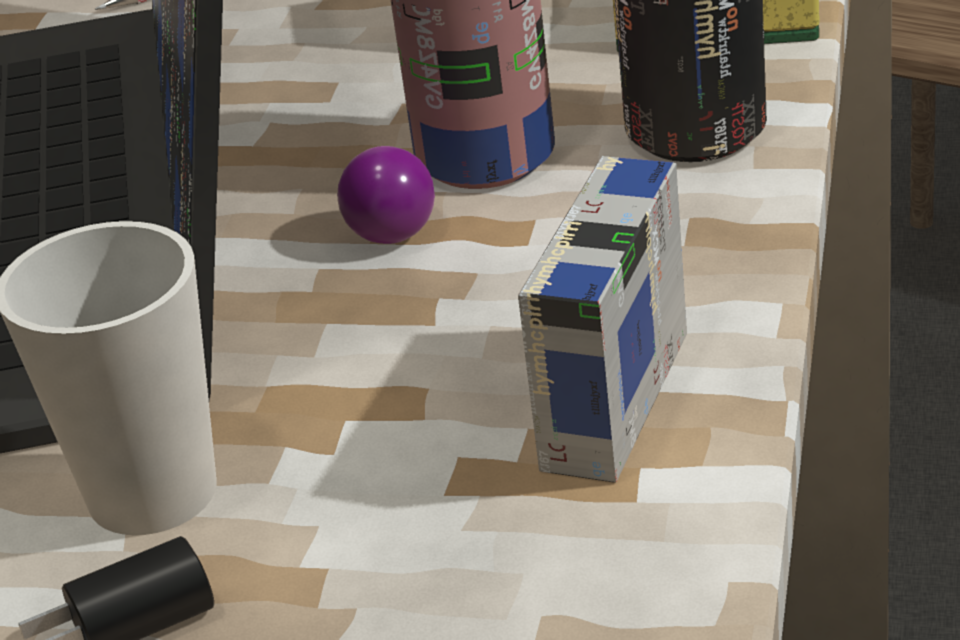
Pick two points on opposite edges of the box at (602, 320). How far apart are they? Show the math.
True size ≈ 11.1 cm
Edges: (593, 169), (613, 482)
Size in pixels = √((613 − 593)² + (482 − 169)²) = 314 px
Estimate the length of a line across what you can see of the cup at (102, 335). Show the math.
True size ≈ 10.6 cm
Edges: (91, 225), (122, 533)
Size in pixels = √((122 − 91)² + (533 − 225)²) = 310 px
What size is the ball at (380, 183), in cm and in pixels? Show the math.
True size ≈ 3.9 cm
Edges: (364, 151), (407, 238)
Size in pixels = √((407 − 364)² + (238 − 151)²) = 97 px
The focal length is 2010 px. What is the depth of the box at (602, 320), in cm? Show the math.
Depth = focal length × true size ÷ size in pixels = 2010 × 11.1 ÷ 314 = 71.1 cm
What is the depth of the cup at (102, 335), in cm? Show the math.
Depth = focal length × true size ÷ size in pixels = 2010 × 10.6 ÷ 310 = 68.7 cm
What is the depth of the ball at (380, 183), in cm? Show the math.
Depth = focal length × true size ÷ size in pixels = 2010 × 3.9 ÷ 97 = 80.8 cm
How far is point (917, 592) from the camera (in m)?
1.962
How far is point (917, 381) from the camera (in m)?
2.236
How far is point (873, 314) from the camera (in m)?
1.545
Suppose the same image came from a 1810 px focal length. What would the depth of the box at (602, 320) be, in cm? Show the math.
Depth = focal length × true size ÷ size in pixels = 1810 × 11.1 ÷ 314 = 64.0 cm
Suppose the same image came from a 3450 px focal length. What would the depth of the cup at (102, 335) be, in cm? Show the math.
Depth = focal length × true size ÷ size in pixels = 3450 × 10.6 ÷ 310 = 118.0 cm
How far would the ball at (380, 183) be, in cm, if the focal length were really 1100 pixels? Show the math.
Depth = focal length × true size ÷ size in pixels = 1100 × 3.9 ÷ 97 = 44.2 cm
